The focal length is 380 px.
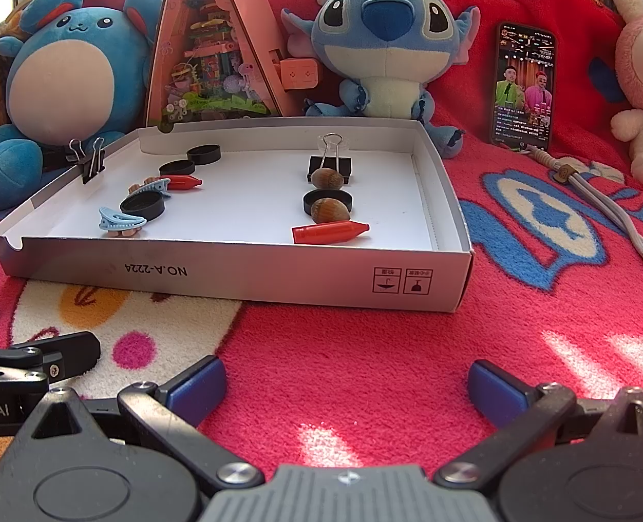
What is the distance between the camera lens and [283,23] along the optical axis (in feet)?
1.275

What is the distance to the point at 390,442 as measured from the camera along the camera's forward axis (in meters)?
0.125

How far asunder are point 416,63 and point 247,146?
0.183 meters

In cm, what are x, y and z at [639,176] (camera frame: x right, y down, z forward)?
(34.9, -9.8, 30.9)

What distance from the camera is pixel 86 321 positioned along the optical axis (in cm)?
17.5

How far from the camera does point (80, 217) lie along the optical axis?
266 millimetres

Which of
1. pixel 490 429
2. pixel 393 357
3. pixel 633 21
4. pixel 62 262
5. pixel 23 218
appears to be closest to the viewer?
pixel 490 429

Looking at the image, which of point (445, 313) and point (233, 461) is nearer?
point (233, 461)

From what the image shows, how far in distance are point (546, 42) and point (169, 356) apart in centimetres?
49.7

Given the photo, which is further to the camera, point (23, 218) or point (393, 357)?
point (23, 218)

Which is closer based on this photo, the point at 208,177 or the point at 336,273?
the point at 336,273

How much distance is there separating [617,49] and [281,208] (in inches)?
18.07

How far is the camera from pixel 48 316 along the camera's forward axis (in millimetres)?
176

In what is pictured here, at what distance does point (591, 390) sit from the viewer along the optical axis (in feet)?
0.426

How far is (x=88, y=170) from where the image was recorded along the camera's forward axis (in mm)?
295

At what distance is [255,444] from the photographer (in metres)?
0.126

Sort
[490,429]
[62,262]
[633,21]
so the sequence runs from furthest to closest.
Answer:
[633,21] > [62,262] > [490,429]

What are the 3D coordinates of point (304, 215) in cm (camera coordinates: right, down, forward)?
(-1.2, -3.1, 25.7)

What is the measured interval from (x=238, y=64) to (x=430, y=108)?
0.201 m

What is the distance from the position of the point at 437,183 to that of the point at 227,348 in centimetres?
17.0

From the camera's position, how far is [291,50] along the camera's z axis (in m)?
0.386

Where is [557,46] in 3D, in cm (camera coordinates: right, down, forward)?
(28.2, -26.7, 34.8)

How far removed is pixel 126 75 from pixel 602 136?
56.9 cm
